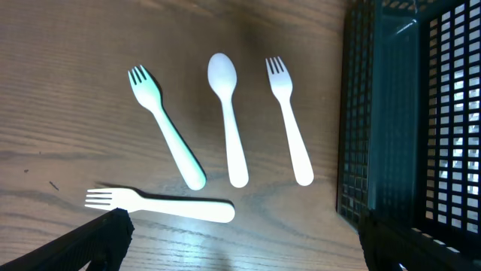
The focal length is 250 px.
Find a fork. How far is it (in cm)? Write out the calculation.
Location: (279, 77)
Endpoints: (274, 57), (306, 184)
Size in the image = sqrt((306 - 274)^2 + (184 - 57)^2) = 131 px
Actual size ≈ 15.9 cm
Distance = focal length * actual size / size in the image = 250 * 15.9 / 131 = 30.3 cm
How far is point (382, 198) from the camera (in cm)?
30.2
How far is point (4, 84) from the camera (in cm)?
26.9
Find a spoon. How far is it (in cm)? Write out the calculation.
Location: (221, 70)
Endpoints: (219, 52), (236, 187)
Size in the image = sqrt((236 - 219)^2 + (187 - 52)^2) = 136 px
Actual size ≈ 16.1 cm
Distance = focal length * actual size / size in the image = 250 * 16.1 / 136 = 29.6 cm
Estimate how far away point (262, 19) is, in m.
0.301
